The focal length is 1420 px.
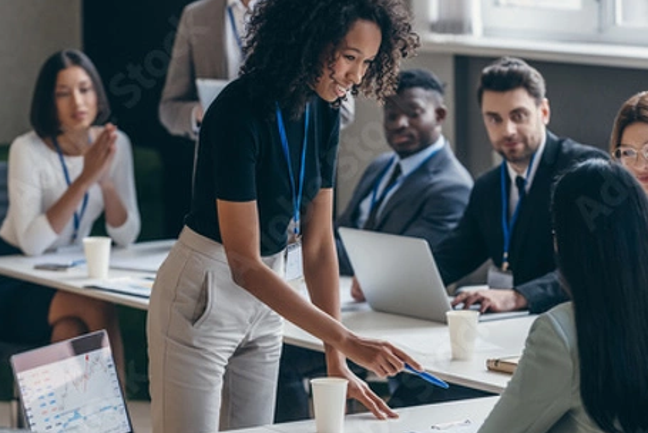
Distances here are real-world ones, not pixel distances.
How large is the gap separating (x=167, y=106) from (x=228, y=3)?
44 cm

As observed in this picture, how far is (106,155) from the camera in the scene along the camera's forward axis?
472 cm

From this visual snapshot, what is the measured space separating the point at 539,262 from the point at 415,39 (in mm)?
1226

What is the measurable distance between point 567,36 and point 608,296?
3049 mm

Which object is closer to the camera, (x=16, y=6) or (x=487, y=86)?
(x=487, y=86)

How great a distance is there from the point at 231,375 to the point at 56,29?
4075 millimetres

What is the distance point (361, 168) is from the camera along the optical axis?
5.82 m

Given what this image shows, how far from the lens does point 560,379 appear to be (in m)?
2.27

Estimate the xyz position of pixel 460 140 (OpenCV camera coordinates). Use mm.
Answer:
(531, -296, 5491)

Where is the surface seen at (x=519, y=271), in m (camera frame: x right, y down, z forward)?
(0.56, 0.16, 4.03)

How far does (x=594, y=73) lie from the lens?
16.0 feet

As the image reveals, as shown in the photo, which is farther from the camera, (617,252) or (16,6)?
(16,6)

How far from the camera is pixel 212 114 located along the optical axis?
9.42 feet

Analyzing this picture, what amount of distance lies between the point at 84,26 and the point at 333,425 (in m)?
4.52

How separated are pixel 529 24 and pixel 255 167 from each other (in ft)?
8.77

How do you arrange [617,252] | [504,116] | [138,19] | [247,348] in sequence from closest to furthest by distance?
[617,252]
[247,348]
[504,116]
[138,19]

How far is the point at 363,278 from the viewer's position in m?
3.89

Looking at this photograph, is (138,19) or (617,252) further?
(138,19)

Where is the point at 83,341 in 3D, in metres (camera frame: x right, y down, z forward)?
(-0.43, 0.22, 2.54)

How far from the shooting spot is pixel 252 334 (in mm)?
3053

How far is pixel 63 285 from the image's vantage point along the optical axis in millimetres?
4370

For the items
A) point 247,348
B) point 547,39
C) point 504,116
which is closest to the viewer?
point 247,348

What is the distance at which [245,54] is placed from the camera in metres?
3.03
